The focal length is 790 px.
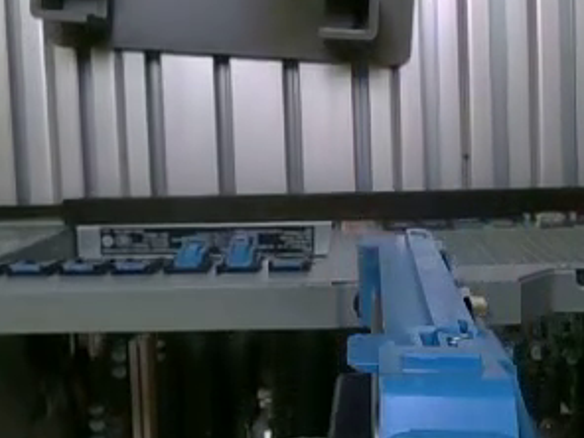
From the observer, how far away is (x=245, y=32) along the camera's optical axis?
0.435 meters

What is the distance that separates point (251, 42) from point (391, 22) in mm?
79

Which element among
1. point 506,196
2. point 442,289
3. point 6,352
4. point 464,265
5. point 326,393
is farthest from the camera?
point 326,393

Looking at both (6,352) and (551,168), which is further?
(551,168)

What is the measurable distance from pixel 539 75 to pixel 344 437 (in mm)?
351

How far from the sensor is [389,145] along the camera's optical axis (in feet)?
1.445

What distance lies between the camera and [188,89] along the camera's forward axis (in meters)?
0.447

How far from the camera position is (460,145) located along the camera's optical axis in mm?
437

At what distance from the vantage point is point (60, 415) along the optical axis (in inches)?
17.11

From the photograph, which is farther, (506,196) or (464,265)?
(506,196)

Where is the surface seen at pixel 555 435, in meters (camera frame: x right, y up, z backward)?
(0.150, -0.123, -0.440)

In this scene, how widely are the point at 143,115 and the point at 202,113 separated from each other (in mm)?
34

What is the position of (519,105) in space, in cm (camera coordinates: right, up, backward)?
(12.9, 6.4, -43.2)

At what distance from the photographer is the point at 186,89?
17.61 inches

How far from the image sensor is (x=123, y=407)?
1.488 feet

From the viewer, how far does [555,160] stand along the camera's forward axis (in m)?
0.434

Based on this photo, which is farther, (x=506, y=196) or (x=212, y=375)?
(x=212, y=375)

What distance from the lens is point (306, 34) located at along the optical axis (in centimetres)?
43.3

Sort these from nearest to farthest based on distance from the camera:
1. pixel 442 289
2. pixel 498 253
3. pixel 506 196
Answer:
1. pixel 442 289
2. pixel 498 253
3. pixel 506 196

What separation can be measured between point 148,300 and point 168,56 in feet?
0.657

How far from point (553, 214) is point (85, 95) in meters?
0.269

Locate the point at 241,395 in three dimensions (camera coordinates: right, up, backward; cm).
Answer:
(-2.7, -9.9, -45.1)

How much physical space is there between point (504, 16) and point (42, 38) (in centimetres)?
26.2
